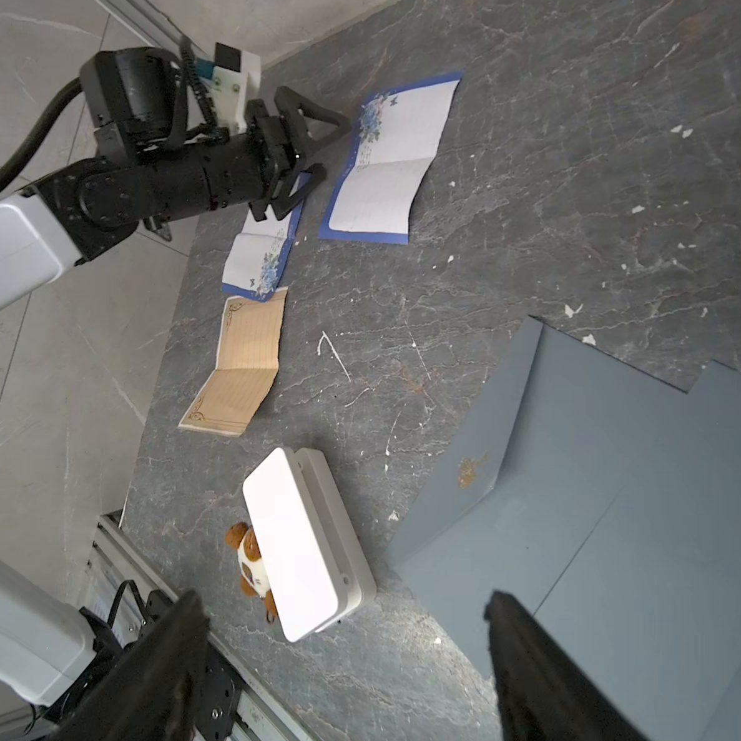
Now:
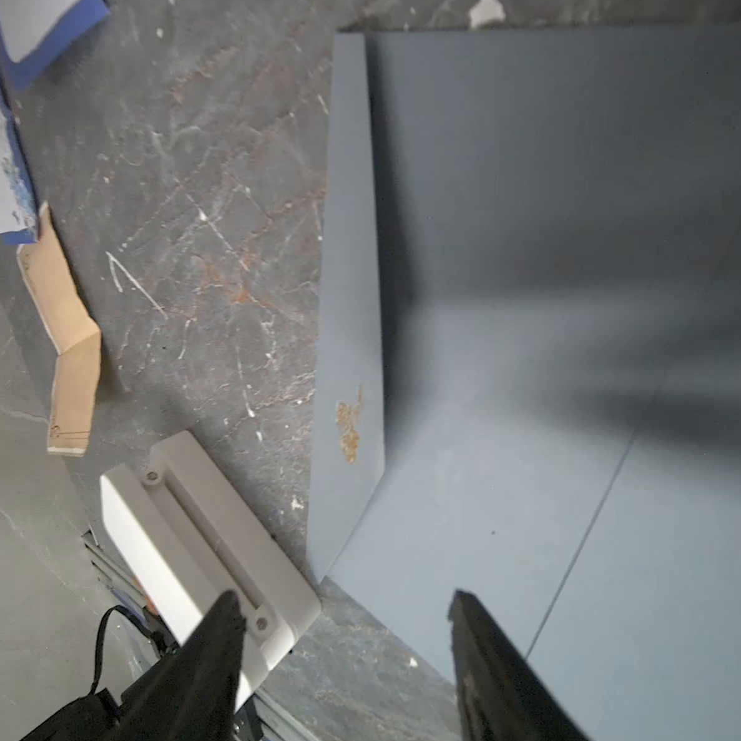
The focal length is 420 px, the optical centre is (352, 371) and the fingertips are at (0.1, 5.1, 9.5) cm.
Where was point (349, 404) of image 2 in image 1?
[473, 459]
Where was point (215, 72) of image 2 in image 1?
[458, 296]
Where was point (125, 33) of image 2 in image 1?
[412, 256]
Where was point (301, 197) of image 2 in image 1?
[481, 361]
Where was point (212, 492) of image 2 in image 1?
[330, 493]
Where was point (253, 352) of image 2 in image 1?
[410, 419]
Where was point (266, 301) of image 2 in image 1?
[434, 397]
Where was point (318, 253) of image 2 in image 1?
[479, 387]
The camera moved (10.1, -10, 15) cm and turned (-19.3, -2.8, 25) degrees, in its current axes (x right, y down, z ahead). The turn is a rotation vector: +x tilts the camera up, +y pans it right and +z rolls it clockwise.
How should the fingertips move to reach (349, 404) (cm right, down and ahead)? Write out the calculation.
Match in image 1: (473, 459)
Lens distortion: small
Corrected for the turn = (473, 459) rotated by (19.3, 2.8, -25) degrees = (492, 255)
Parallax in y = 255 - 404 = -149 px
Pixels from centre = 255 - 371 = -116 px
Depth = (focal length * move down - pixels from centre * move ahead) / parallax = (420 * (-10) - (-116) * 15) / (-149) = (-4200 - (-1740)) / (-149) = -2460 / (-149) = 16.5 cm
Right of the camera = (x - centre x) * depth / focal length = (349 - 352) * 16.5 / 420 = -0.1 cm
Down from the camera = (y - centre y) * depth / focal length = (404 - 371) * 16.5 / 420 = 1.3 cm
Offset = (right, down, depth) - fingertips = (-0.1, 1.3, 16.5) - (0.1, 5.1, 9.5) = (-0.2, -3.8, 7.0) cm
Is that point where the fingertips would close? no
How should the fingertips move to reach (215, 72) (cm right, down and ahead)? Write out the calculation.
Match in image 1: (458, 296)
Lens distortion: small
Corrected for the turn = (458, 296) rotated by (19.3, 2.8, -25) degrees = (415, 85)
Parallax in x = 415 - 215 = 200 px
Pixels from centre = 415 - 352 = 63 px
Depth = (focal length * move right - pixels from centre * move ahead) / parallax = (420 * 10.1 - 63 * 15) / 200 = (4242 - 945) / 200 = 3297 / 200 = 16.5 cm
Right of the camera ≈ -5.4 cm
Down from the camera ≈ -11.0 cm
Offset = (right, down, depth) - fingertips = (-5.4, -11.0, 16.5) - (0.1, 5.1, 9.5) = (-5.5, -16.1, 7.0) cm
Is that point where the fingertips would close? no
